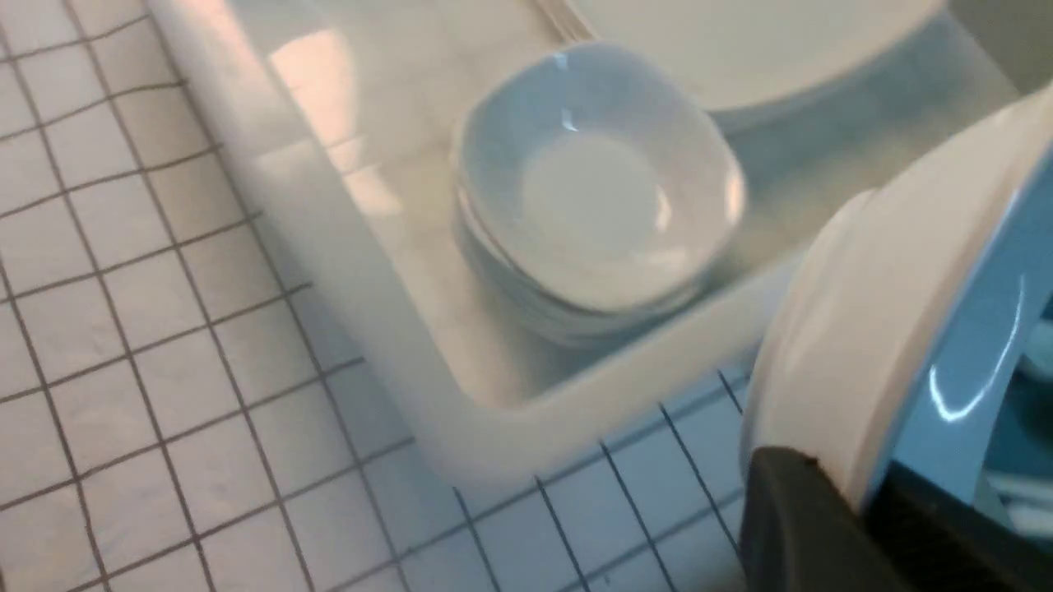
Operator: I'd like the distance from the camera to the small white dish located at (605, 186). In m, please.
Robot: 0.377
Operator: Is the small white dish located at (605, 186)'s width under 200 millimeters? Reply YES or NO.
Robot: YES.
